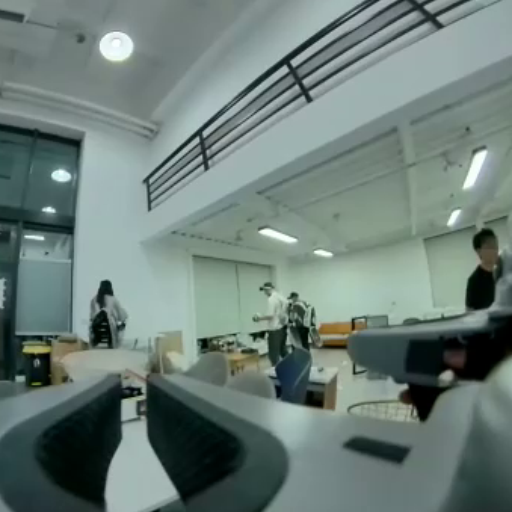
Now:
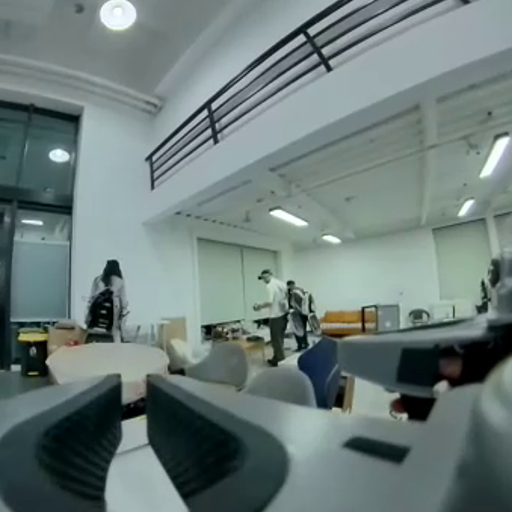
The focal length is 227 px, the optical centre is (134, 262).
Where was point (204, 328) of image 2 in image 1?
[200, 341]
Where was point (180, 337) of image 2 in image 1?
[176, 350]
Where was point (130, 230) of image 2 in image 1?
[128, 249]
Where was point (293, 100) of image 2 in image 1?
[275, 131]
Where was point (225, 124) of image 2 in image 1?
[216, 151]
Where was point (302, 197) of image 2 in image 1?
[290, 215]
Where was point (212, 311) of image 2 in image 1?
[207, 325]
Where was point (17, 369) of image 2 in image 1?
[21, 380]
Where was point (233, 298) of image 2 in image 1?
[228, 312]
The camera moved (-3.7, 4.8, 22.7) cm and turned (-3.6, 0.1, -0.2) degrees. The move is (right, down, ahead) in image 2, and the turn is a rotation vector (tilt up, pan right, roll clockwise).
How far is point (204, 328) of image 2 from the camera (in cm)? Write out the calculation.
Same point in image 1: (200, 341)
Lens distortion: too large to triangulate
Depth ≈ 416.6 cm
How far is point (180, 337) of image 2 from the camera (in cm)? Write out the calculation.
Same point in image 1: (176, 350)
Lens distortion: small
Without the rotation = (176, 350) rotated by (3.6, -0.1, 0.2) degrees = (174, 334)
Disparity in x = 174 − 180 = -6 px, too small to triangulate
Depth ≈ 369.4 cm
